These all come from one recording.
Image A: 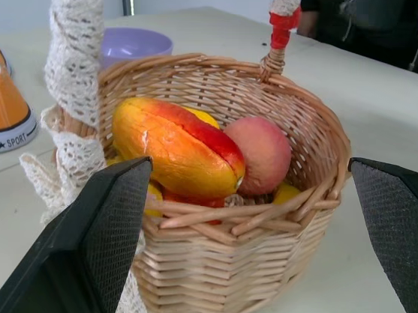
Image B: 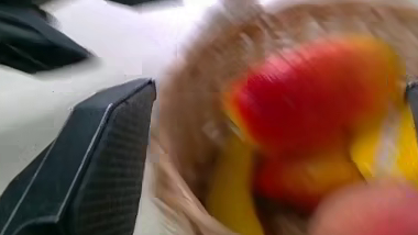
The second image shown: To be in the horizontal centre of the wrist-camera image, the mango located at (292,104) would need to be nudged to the left.
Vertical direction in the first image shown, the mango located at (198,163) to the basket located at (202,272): down.
